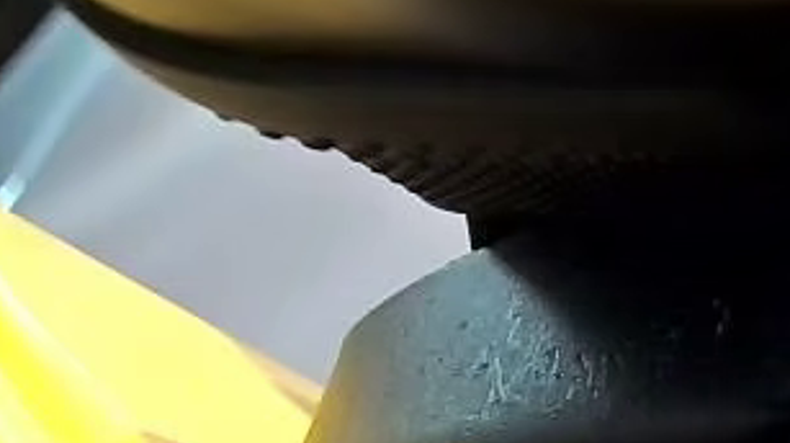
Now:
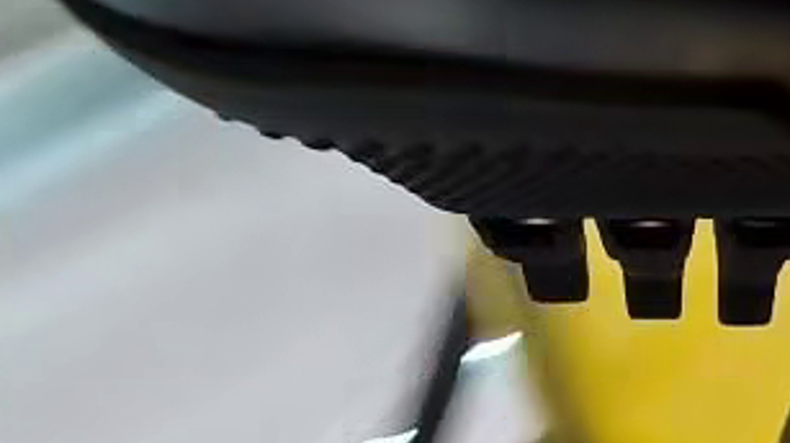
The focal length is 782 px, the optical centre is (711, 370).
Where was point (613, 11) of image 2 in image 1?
on the gripper
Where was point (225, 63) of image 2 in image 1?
on the gripper
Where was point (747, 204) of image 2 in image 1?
on the gripper
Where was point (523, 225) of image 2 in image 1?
on the gripper
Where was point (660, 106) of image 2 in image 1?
on the gripper
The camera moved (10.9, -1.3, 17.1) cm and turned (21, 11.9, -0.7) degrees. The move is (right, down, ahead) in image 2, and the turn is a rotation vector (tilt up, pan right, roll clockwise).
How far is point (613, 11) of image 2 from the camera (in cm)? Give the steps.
In image 1: it moves with the camera, so can't triangulate
Depth ≈ 5.0 cm
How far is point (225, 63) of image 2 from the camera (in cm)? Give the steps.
In image 1: it moves with the camera, so can't triangulate
Depth ≈ 5.8 cm
